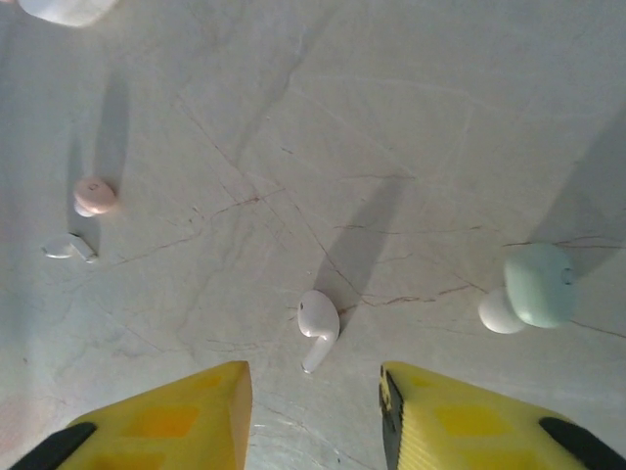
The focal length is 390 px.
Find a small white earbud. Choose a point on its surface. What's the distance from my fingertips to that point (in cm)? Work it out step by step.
Where the fingertips would meet: at (314, 381), depth ≈ 9.3 cm
Small white earbud: at (68, 247), depth ≈ 21.8 cm
Ahead = object depth − fingertip depth = 21.8 − 9.3 = 12.5 cm
Right of the fingertips ≈ -13.9 cm
Down from the fingertips ≈ -2.9 cm
Straight-line distance = √(ahead² + right² + down²) = √(12.5² + (-13.9)² + (-2.9)²) = 18.9 cm
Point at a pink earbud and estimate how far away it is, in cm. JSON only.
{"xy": [95, 195], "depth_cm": 18.9}
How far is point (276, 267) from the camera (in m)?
0.151
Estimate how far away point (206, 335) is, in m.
0.179
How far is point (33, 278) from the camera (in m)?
0.263
